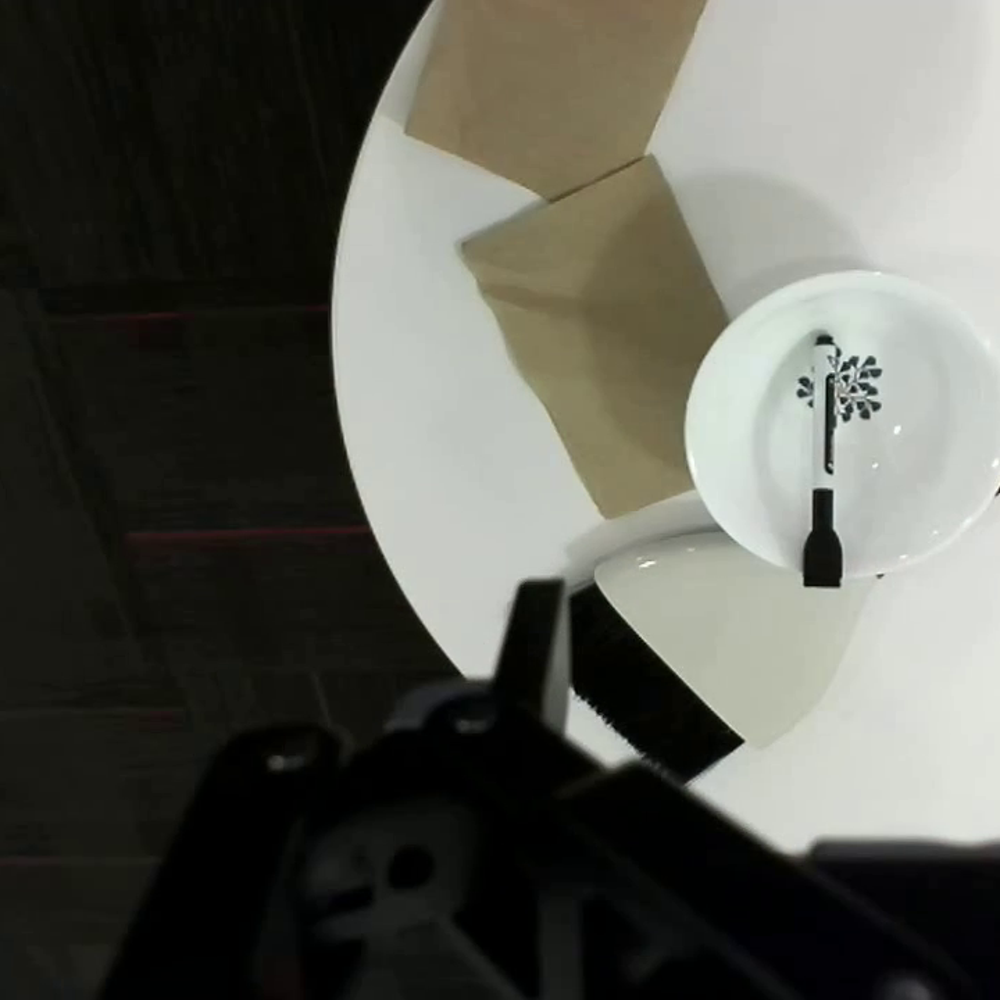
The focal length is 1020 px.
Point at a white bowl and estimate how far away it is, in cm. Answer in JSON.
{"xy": [925, 446], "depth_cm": 49.7}
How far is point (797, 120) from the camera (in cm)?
45.4
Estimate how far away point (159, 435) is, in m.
1.368
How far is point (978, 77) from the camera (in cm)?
43.9
